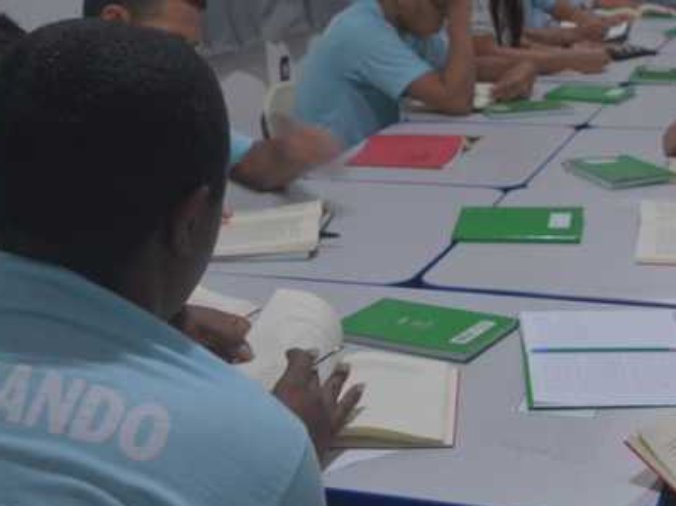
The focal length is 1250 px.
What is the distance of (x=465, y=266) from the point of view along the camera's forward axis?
6.84ft

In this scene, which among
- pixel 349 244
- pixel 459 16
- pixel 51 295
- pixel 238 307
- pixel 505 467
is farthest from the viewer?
pixel 459 16

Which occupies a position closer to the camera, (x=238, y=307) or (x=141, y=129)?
(x=141, y=129)

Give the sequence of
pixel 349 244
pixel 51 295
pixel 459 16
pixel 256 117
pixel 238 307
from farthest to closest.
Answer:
pixel 256 117
pixel 459 16
pixel 349 244
pixel 238 307
pixel 51 295

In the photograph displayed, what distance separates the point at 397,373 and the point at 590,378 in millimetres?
247

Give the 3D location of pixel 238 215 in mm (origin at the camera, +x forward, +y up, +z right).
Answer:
(2420, 69, -185)

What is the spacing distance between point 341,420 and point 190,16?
1302 millimetres

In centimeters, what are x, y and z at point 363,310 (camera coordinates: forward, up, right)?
(185, -8, 4)

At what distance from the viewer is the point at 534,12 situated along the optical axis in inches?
212

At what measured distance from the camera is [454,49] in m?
3.34

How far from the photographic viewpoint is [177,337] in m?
0.90

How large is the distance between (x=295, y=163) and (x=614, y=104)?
1246mm

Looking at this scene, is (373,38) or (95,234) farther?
(373,38)

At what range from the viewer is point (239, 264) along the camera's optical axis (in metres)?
2.18

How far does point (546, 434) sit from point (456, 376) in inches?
7.1

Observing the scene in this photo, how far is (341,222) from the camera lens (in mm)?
2403

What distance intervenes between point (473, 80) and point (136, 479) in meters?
2.67

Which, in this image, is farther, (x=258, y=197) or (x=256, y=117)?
(x=256, y=117)

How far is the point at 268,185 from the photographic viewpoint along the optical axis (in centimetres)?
266

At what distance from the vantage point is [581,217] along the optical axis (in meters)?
2.28

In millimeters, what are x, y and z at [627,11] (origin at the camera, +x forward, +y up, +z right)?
(5573, 1098, 1305)

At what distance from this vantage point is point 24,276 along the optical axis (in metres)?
0.90

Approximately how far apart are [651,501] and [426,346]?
0.49 meters
